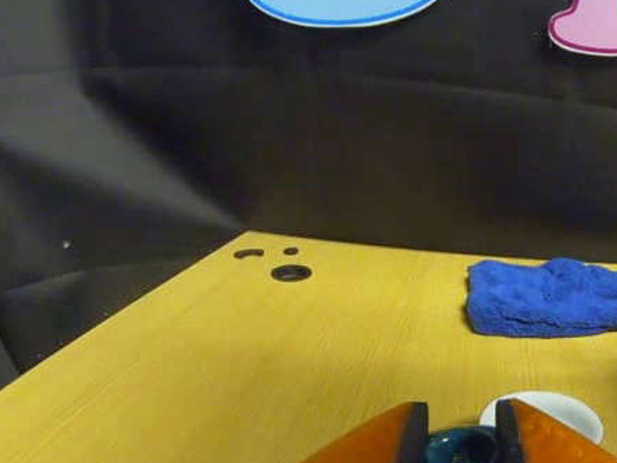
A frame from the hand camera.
At what distance from the camera does the point at 450,220 appear? Roughly is fine.

24 inches

Guess how far the point at 576,253 is from the lens. Roughly is fine.

23 inches

Looking at this photo, what's the depth of the point at 474,244? Roughly is fine.

25 inches

If you measured from the camera, would the point at 520,331 or the point at 114,203 be closer?

the point at 520,331

what's the real distance the point at 450,220 to the point at 410,98
Roughly is fine.

8 inches

what is distance of the point at 410,98 to the camera
Roughly is fine.

21 inches

How far from the point at 114,203 is the point at 520,331? Roughly is fine.

26 inches

